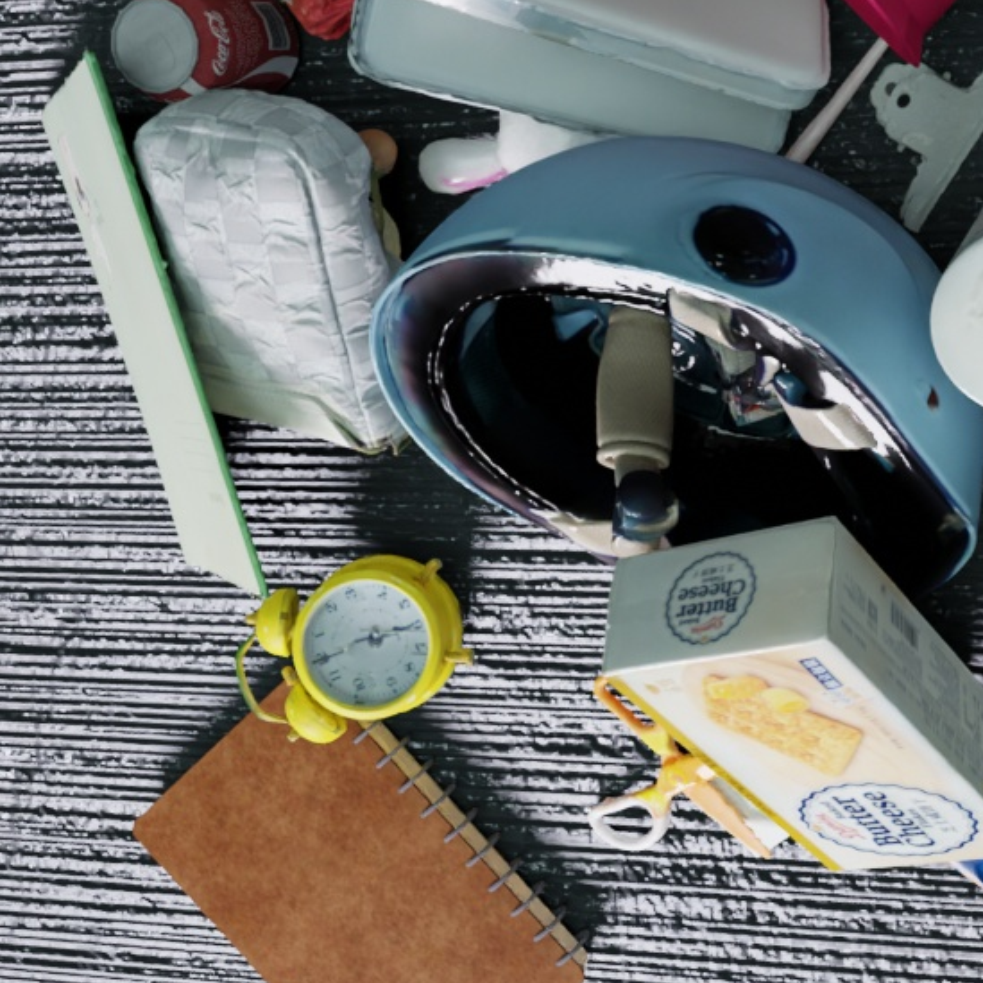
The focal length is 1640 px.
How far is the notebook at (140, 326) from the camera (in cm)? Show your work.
Edge pixels: (77, 64), (251, 597)
Actual size: about 27.2 cm
Apparent size = sqrt((251 - 77)^2 + (597 - 64)^2) = 561 px
Depth = focal length * actual size / apparent size = 1640 * 27.2 / 561 = 79.5 cm
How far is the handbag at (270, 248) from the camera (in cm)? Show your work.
Edge pixels: (237, 89), (348, 447)
Actual size: about 17.6 cm
Apparent size = sqrt((348 - 237)^2 + (447 - 89)^2) = 375 px
Depth = focal length * actual size / apparent size = 1640 * 17.6 / 375 = 77.0 cm
